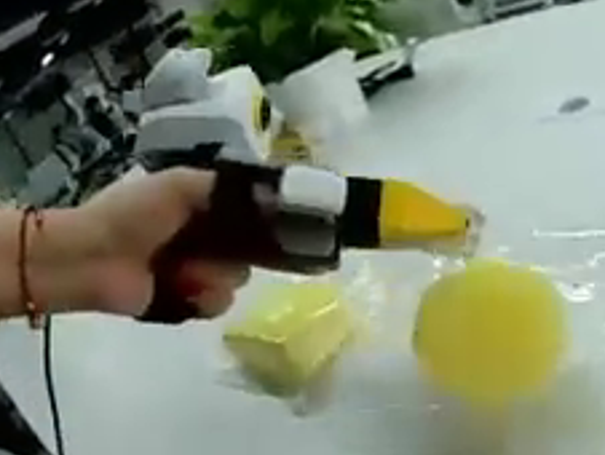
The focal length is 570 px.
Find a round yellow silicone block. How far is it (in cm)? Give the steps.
Pixel: (491, 322)
Edges: (416, 333), (566, 333)
Size in the image = 566 − 416 = 150 px
True size ≈ 7.6 cm
Depth = focal length × true size / size in the image = 570 × 7.6 / 150 = 28.9 cm
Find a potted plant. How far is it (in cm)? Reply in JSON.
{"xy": [301, 14], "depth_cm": 80.1}
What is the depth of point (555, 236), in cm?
41.5
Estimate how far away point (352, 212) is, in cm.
28.4
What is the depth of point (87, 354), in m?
0.631
